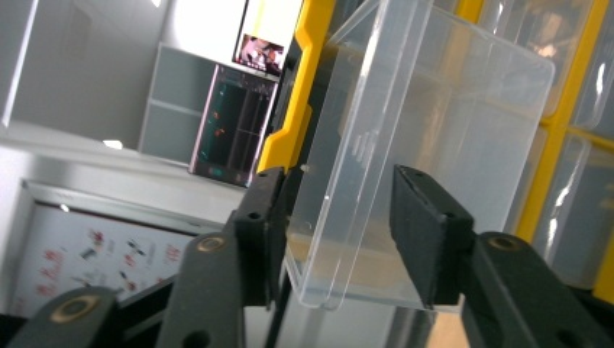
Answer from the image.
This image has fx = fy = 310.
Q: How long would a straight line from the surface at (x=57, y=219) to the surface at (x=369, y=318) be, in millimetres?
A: 1347
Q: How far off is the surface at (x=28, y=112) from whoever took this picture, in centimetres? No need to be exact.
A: 214
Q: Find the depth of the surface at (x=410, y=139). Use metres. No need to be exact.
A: 0.11
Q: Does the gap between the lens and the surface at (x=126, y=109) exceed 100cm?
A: Yes
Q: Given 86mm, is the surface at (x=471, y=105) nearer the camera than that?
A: No
